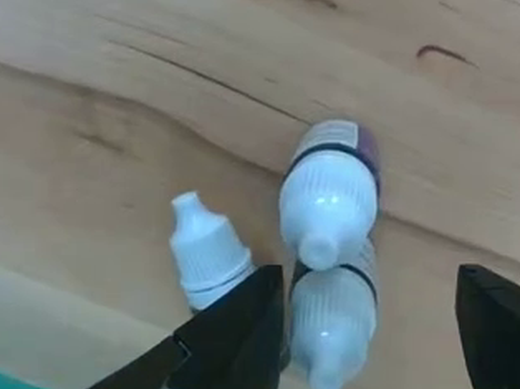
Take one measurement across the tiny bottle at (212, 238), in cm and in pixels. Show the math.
True span ~ 1.5 cm
Endpoints: (176, 262), (232, 225)
Span in pixels = sqrt((232 - 176)**2 + (262 - 225)**2) = 67 px
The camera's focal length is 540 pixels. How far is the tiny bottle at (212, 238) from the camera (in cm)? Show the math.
Depth = focal length * true span / span in pixels = 540 * 1.5 / 67 = 12.1 cm
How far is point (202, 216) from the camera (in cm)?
12.1
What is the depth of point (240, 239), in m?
0.135
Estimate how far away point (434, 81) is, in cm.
11.8
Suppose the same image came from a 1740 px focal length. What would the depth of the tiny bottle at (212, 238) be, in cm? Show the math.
Depth = focal length * true span / span in pixels = 1740 * 1.5 / 67 = 39.0 cm
